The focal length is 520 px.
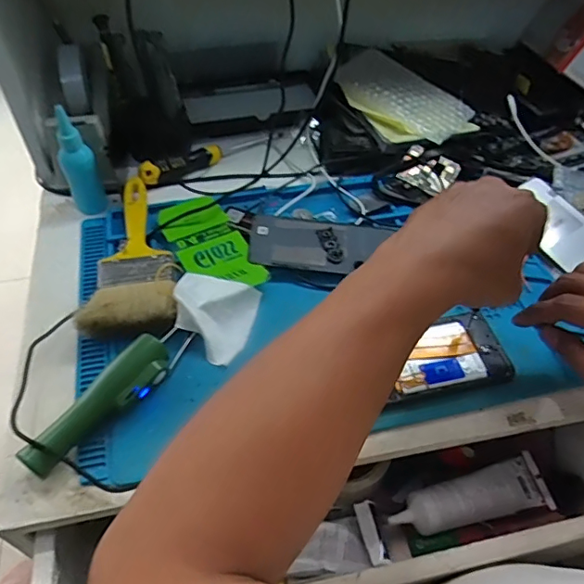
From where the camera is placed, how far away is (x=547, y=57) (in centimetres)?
73.6

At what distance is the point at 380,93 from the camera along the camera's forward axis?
26.20 inches

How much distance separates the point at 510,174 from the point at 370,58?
24.6 cm

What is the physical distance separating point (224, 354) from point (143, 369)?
0.247ft

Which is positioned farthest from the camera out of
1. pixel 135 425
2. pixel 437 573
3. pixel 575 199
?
pixel 575 199

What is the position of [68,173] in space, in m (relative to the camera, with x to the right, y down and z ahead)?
(-0.241, -0.127, 0.559)

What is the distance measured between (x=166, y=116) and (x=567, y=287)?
0.49 m

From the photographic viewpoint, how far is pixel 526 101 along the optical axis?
28.40 inches

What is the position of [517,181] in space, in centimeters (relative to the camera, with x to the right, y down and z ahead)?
(26.7, -13.1, 61.4)

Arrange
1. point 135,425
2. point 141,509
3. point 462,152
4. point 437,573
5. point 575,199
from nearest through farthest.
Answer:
point 141,509, point 437,573, point 135,425, point 575,199, point 462,152

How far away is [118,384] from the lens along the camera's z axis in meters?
0.42

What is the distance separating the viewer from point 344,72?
680 millimetres

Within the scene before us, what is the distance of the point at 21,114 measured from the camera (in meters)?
0.57

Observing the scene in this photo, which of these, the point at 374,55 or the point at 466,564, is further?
the point at 374,55

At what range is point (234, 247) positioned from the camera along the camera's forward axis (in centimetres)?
54.3

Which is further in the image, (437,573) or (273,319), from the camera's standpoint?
(273,319)

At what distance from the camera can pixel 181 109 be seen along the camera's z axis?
2.199 ft

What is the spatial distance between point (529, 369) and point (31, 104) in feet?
1.88

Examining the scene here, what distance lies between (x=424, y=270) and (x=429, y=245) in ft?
0.06

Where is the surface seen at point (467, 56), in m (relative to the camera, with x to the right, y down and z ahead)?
(0.252, -0.339, 0.749)

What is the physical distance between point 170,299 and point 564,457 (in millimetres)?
400

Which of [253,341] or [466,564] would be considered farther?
[253,341]

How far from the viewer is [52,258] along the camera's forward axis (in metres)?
0.55
